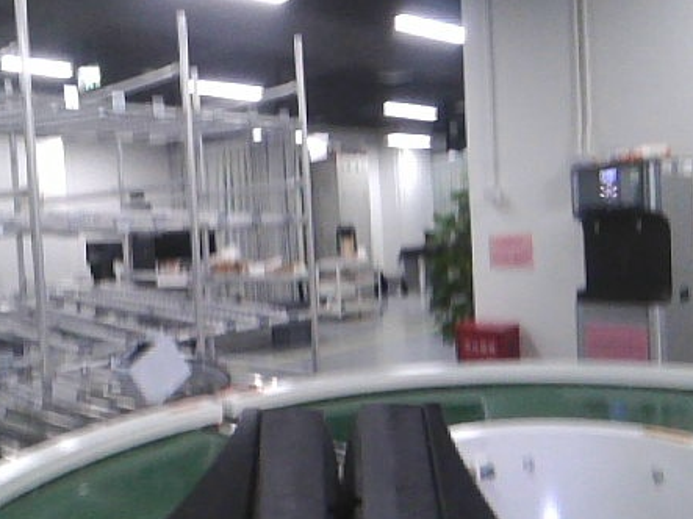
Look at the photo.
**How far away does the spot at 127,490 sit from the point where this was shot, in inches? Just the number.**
45.6

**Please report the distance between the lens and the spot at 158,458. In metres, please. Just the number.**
1.296

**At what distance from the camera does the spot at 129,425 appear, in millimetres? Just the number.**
1385

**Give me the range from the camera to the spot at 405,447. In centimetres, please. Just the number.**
10.4

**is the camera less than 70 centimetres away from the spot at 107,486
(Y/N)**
N.

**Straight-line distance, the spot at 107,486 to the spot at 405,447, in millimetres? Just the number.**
1171

